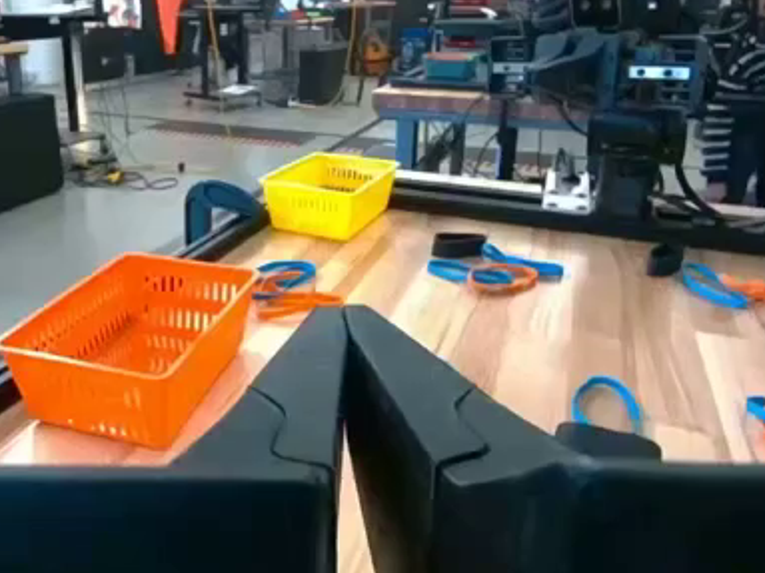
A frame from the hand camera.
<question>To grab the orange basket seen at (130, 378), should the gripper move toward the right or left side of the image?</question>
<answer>Left.</answer>
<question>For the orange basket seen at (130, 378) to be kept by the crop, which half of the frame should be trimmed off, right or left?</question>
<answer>Right.</answer>
